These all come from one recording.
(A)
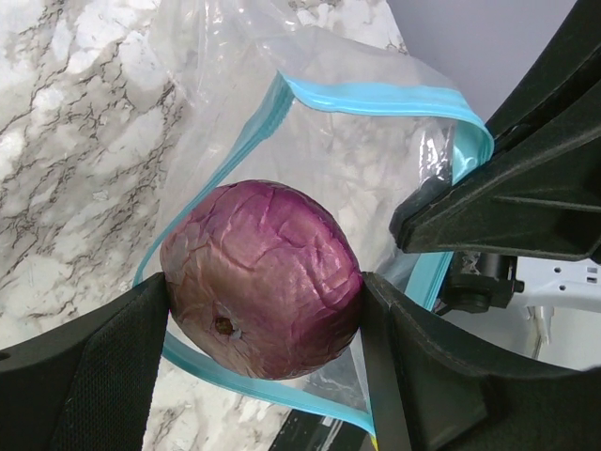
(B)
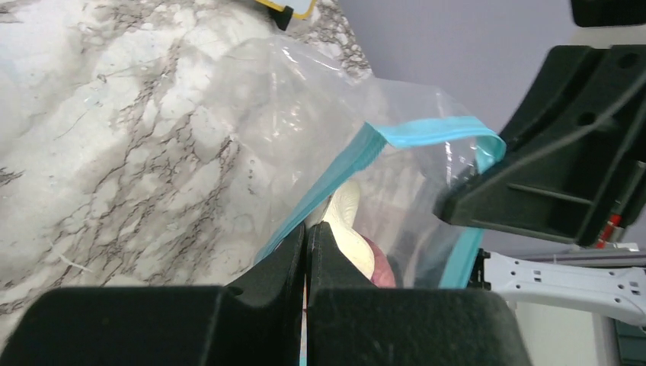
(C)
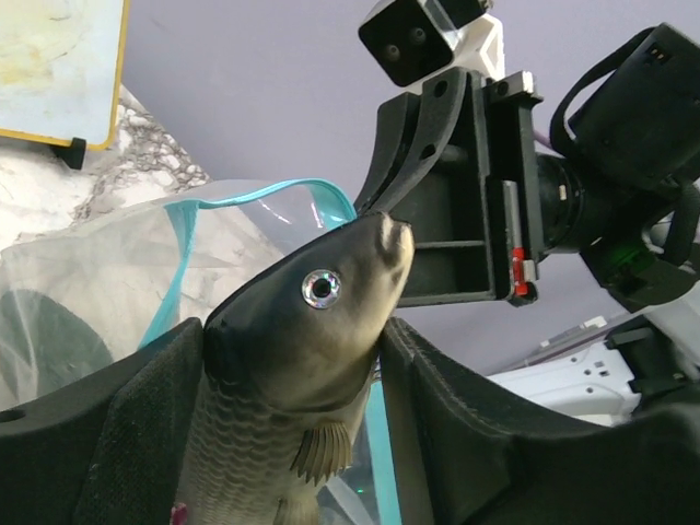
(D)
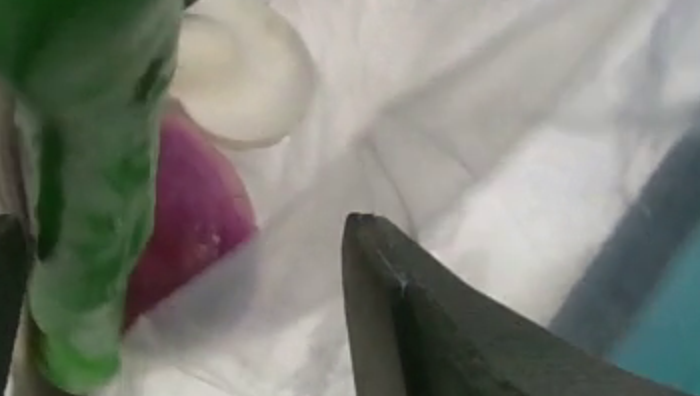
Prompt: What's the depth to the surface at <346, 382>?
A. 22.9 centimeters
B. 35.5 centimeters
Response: B

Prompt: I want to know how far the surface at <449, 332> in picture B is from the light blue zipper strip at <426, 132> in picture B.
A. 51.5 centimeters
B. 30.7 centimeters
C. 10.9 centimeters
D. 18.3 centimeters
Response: C

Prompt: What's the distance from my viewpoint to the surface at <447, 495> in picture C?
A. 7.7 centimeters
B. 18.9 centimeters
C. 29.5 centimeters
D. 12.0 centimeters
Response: A

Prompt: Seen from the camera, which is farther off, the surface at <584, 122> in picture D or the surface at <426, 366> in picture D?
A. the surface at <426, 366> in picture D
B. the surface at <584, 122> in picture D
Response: B

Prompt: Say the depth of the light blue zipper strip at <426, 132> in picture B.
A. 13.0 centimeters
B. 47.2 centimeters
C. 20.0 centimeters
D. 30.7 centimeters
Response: A

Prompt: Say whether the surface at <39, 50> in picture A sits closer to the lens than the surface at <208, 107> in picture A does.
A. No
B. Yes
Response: B

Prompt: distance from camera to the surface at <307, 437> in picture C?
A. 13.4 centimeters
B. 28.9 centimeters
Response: A

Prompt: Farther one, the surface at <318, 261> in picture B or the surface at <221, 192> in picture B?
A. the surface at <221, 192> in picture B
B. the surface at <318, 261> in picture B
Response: A

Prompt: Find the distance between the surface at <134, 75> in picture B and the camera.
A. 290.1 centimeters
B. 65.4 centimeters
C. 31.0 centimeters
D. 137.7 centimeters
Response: C

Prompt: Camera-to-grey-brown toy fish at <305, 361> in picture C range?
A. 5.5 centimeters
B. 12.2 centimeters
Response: B

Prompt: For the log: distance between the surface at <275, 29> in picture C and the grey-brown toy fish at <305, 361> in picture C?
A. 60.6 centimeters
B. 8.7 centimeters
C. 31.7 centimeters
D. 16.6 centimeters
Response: A

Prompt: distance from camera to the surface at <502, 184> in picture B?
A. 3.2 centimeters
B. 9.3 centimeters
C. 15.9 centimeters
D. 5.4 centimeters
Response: C

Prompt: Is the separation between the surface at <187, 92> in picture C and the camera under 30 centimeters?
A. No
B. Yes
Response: A

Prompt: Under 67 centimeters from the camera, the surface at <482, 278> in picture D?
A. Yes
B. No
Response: A

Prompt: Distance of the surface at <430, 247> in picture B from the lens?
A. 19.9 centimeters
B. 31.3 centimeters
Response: A

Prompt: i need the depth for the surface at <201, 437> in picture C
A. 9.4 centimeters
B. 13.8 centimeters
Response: B

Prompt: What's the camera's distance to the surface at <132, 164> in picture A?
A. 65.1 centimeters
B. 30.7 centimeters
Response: B

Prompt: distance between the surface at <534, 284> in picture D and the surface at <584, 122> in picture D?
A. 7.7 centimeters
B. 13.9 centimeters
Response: A

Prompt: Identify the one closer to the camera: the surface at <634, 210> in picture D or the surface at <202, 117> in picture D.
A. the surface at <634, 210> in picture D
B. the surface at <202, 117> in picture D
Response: B

